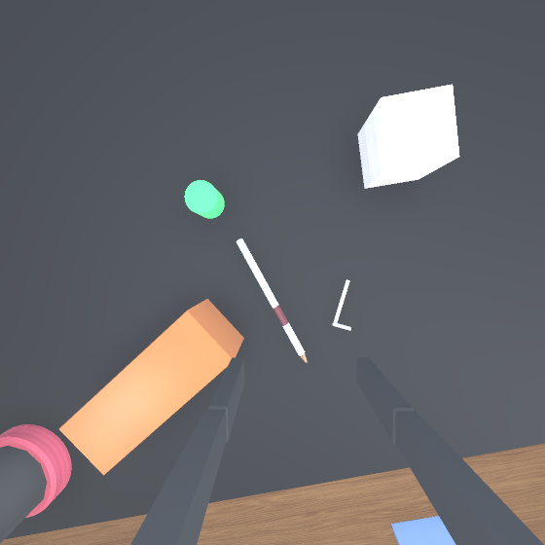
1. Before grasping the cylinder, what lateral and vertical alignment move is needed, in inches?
left by 3.0, up by 4.3
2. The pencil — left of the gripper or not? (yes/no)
Yes.
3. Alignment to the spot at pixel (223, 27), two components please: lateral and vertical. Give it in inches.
left by 2.5, up by 10.7
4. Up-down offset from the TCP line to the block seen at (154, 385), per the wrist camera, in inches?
down by 1.7
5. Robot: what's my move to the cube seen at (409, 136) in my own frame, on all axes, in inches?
right by 3.2, up by 5.8, forward by 2.2
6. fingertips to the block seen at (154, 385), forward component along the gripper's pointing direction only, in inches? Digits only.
2.2
